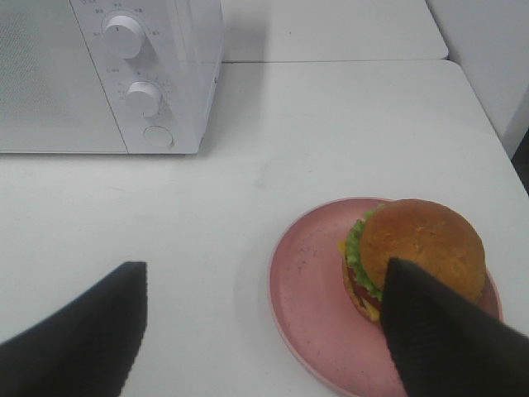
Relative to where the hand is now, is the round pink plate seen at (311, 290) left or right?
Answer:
Right
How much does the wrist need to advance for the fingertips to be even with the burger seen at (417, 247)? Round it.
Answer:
0.18 m
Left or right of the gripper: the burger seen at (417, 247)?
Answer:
Right
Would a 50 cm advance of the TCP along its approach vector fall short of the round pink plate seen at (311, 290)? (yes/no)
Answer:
No
